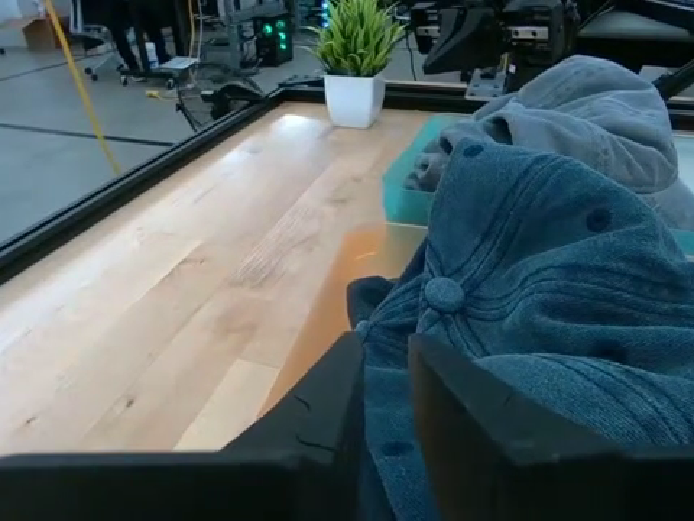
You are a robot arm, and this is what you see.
Please compare pixel (x=444, y=466) and pixel (x=495, y=446) and say which is nearer to the camera. Use a full sentence.
Out of pixel (x=444, y=466) and pixel (x=495, y=446), closest to the camera is pixel (x=495, y=446).
Please compare pixel (x=62, y=86) and pixel (x=544, y=369) and say which is nearer to the camera. Use a full sentence.
Out of pixel (x=62, y=86) and pixel (x=544, y=369), closest to the camera is pixel (x=544, y=369).
Please compare pixel (x=327, y=129) and pixel (x=217, y=271) and say which is nearer to the camera. Use a full sentence.
Out of pixel (x=327, y=129) and pixel (x=217, y=271), closest to the camera is pixel (x=217, y=271).
I'd like the distance from the camera to pixel (x=464, y=248). Use a full sentence.
The distance from the camera to pixel (x=464, y=248) is 8.0 in.
Pixel (x=444, y=466) and pixel (x=62, y=86): distance? Use a full sentence.
A straight line from pixel (x=444, y=466) to pixel (x=62, y=86) would be 208.7 in long.
